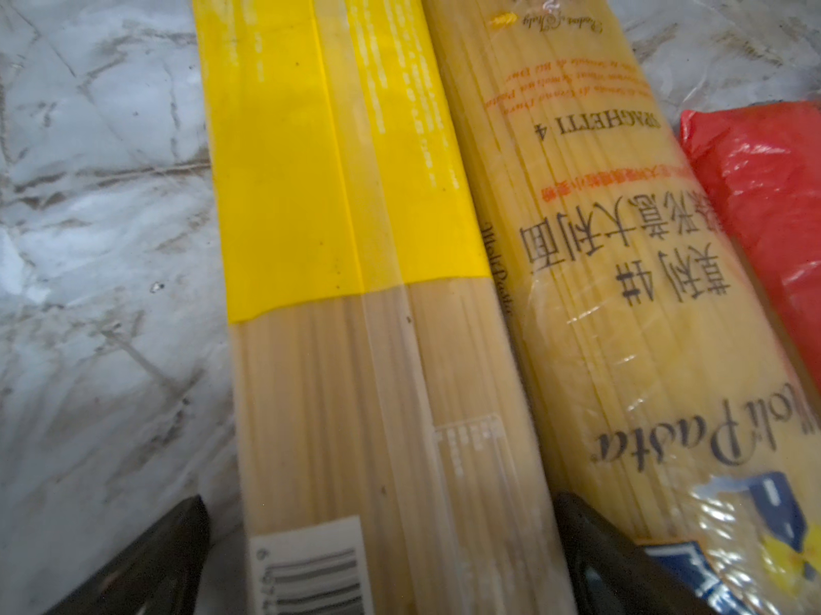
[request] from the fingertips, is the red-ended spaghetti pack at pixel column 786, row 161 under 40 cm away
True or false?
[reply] True.
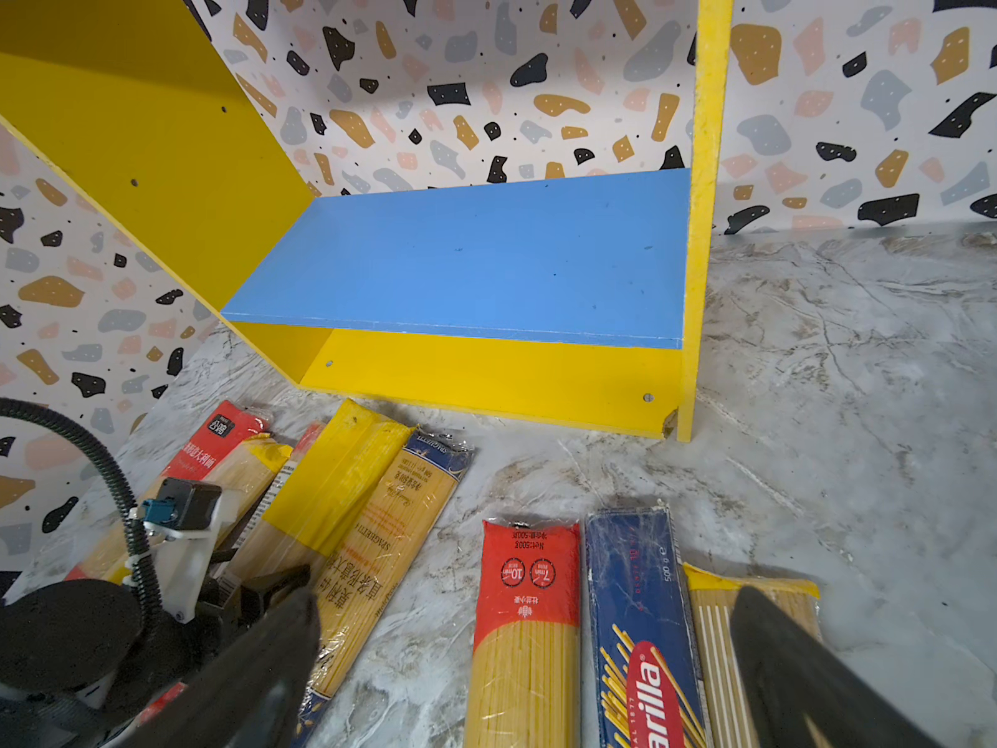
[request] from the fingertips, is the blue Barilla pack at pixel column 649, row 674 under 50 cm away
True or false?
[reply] True.
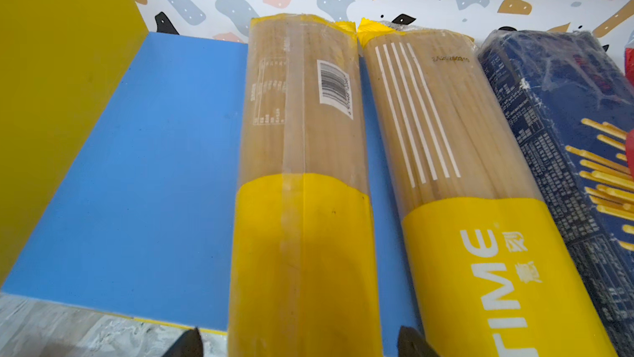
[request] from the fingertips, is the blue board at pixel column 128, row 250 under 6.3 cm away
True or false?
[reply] False.
